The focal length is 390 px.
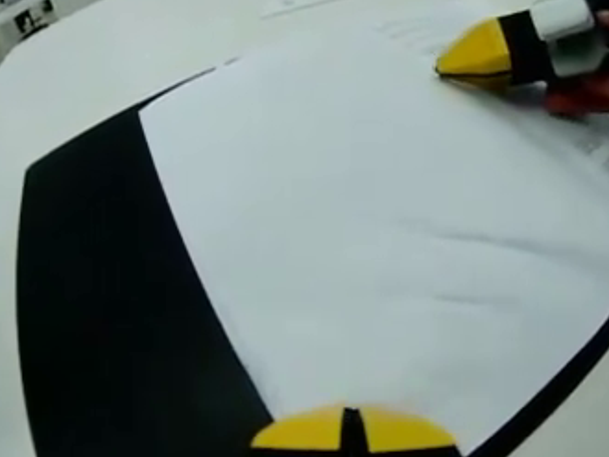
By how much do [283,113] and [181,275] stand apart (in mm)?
120

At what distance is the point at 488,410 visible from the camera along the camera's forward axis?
110mm

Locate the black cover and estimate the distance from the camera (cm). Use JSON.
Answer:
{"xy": [115, 343], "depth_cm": 15.2}

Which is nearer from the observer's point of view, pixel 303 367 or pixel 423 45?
pixel 303 367

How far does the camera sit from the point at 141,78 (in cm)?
32.3

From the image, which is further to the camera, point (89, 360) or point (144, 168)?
point (144, 168)

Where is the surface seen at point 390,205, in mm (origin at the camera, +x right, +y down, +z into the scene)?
(39, -11, 173)

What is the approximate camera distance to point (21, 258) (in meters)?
0.196

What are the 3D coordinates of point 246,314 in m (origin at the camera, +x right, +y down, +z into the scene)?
(-0.023, 0.034, 0.151)

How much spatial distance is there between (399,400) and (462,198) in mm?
97

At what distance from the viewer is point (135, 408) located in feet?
0.433

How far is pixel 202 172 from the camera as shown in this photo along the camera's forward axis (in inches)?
8.35

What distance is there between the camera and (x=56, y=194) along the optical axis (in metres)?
0.229

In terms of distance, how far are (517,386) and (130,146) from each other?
26.2 centimetres

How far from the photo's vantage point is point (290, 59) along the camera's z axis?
0.282 metres

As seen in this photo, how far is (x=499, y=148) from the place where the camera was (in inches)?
7.28

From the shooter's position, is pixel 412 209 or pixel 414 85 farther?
pixel 414 85

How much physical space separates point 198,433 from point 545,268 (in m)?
0.150
